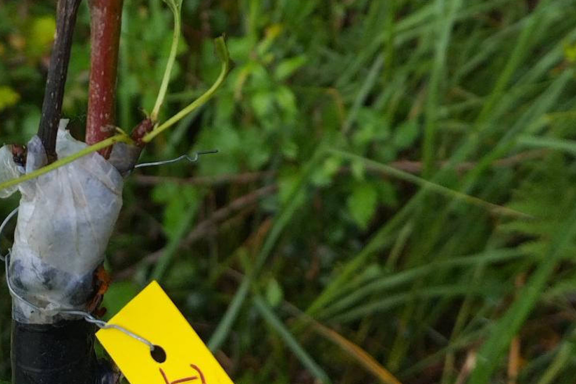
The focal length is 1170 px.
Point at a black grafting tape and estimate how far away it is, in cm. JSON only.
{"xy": [61, 378], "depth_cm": 31.7}
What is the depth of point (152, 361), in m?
0.32
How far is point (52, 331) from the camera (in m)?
0.31
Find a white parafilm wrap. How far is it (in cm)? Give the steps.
Position in the image: (56, 225)
Edge pixels: (49, 321), (64, 122)
Apparent size = √((64 - 49)² + (321 - 122)²) = 200 px
Real size ≈ 5.0 cm
Distance = focal length · real size / apparent size = 1170 · 5.0 / 200 = 29.2 cm
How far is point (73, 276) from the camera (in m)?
0.29
